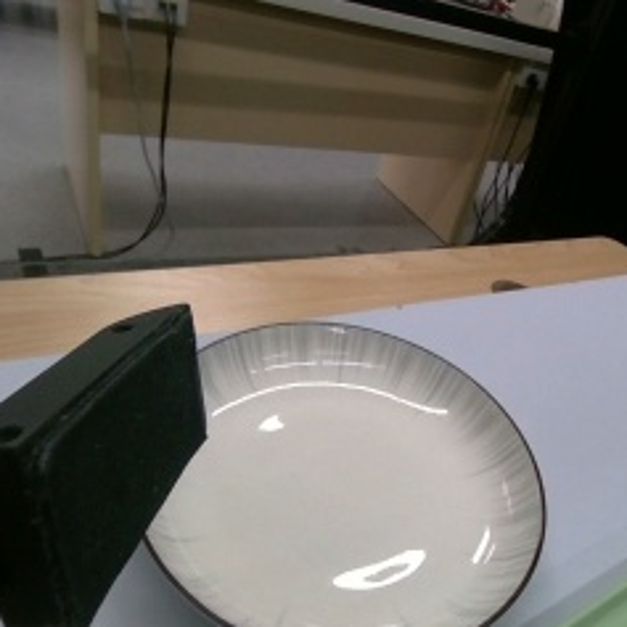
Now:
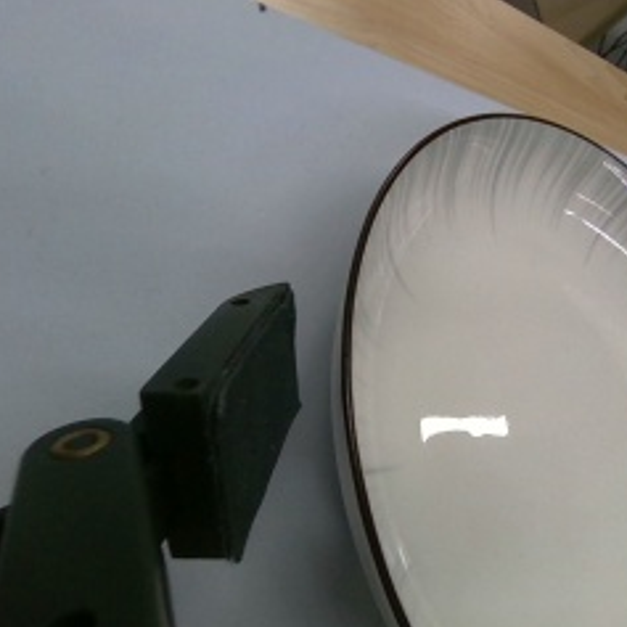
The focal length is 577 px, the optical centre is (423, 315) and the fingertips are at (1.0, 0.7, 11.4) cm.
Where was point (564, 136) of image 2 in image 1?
[277, 329]
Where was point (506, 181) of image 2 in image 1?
[253, 364]
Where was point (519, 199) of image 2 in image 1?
[270, 369]
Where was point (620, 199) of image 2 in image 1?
[340, 343]
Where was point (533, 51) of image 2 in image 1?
[309, 278]
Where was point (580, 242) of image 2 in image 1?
[329, 374]
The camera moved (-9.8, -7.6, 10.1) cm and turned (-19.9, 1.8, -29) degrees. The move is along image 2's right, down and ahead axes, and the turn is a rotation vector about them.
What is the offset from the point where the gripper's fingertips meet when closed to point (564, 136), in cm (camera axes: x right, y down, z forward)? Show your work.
Match in image 1: (277, 329)
Lens distortion: small
Without the rotation = (277, 329) rotated by (19.9, -1.8, 29) degrees = (312, 44)
Disparity in x = 312 - 564 = -252 px
Pixels from centre = 312 - 423 = -111 px
Depth = (focal length * move right - pixels from centre * move ahead) / disparity = (577 * (-9.8) - (-111) * 10.1) / (-252) = (-5654.6 - (-1121.1)) / (-252) = -4533.5 / (-252) = 18.0 cm
Right of the camera = (x - centre x) * depth / focal length = (564 - 423) * 18.0 / 577 = 4.4 cm
Down from the camera = (y - centre y) * depth / focal length = (136 - 315) * 18.0 / 577 = -5.6 cm
Offset = (right, down, depth) - fingertips = (4.4, -5.6, 18.0) - (1.0, 0.7, 11.4) = (3.4, -6.3, 6.6) cm
Between the fingers? no
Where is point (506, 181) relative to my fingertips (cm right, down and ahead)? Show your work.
Match in image 1: (253, 364)
Lens distortion: small
Without the rotation = (253, 364) rotated by (19.9, -1.8, 29) degrees = (273, 66)
Disparity in x = 273 - 506 = -233 px
Pixels from centre = 273 - 423 = -150 px
Depth = (focal length * move right - pixels from centre * move ahead) / disparity = (577 * (-9.8) - (-150) * 10.1) / (-233) = (-5654.6 - (-1515)) / (-233) = -4139.6 / (-233) = 17.8 cm
Right of the camera = (x - centre x) * depth / focal length = (506 - 423) * 17.8 / 577 = 2.6 cm
Down from the camera = (y - centre y) * depth / focal length = (181 - 315) * 17.8 / 577 = -4.1 cm
Offset = (right, down, depth) - fingertips = (2.6, -4.1, 17.8) - (1.0, 0.7, 11.4) = (1.6, -4.8, 6.4) cm
Between the fingers? no
